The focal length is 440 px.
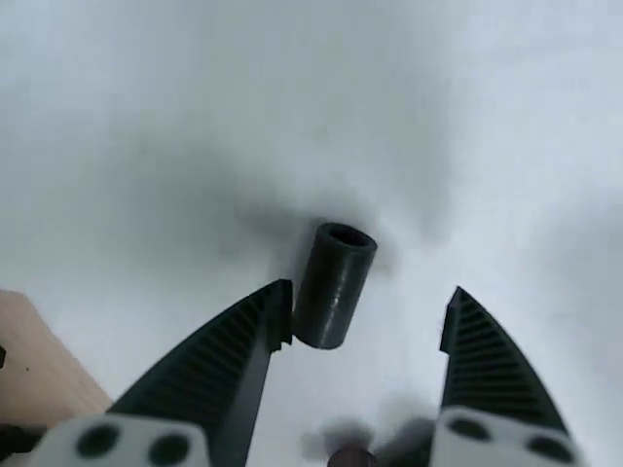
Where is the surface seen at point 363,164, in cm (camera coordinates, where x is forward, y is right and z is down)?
(11.7, 1.2, -1.8)

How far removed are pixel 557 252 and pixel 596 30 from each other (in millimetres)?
58

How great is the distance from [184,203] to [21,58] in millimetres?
52

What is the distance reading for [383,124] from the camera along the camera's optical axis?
0.11 metres

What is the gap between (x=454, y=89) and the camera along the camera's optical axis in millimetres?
110

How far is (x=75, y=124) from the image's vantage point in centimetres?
11.3

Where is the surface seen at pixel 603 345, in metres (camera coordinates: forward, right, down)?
(0.139, 0.089, 0.035)

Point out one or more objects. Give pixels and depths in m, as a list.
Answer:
- sleeve [333,284]: 0.118 m

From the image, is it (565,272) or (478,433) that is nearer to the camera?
(478,433)

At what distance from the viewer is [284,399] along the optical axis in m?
0.15

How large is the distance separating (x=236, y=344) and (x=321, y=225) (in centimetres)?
4.0

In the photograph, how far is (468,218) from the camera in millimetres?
123

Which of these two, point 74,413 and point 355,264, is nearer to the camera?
point 355,264

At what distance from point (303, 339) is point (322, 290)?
1.7 centimetres

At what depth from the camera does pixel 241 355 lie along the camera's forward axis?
0.10 m

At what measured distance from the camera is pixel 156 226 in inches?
4.87

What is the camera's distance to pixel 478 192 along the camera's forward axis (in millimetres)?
120

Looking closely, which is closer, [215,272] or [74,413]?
[215,272]
